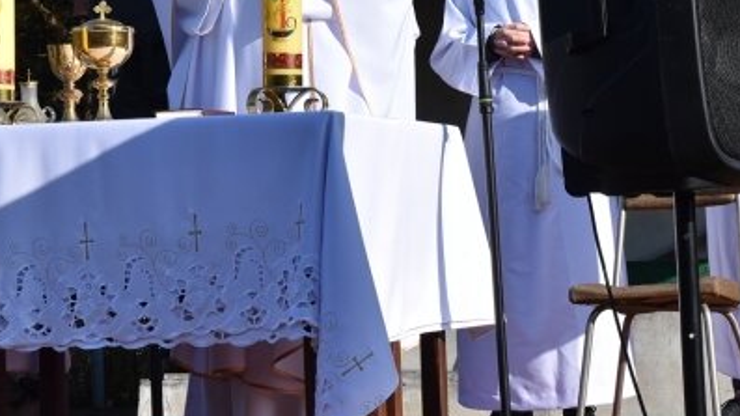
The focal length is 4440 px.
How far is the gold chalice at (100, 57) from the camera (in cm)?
1168.6
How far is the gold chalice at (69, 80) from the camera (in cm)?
1205.6
